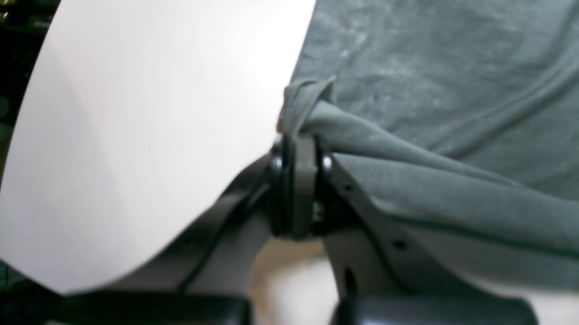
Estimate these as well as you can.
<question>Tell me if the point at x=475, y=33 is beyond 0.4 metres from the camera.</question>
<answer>no</answer>
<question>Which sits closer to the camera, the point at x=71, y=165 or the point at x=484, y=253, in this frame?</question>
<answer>the point at x=484, y=253</answer>
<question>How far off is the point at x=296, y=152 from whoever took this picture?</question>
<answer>approximately 0.100 metres</answer>
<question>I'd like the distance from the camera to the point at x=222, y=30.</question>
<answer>approximately 0.207 metres</answer>
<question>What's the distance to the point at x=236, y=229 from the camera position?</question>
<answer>approximately 0.074 metres</answer>
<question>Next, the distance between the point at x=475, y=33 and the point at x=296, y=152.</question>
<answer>approximately 0.192 metres</answer>
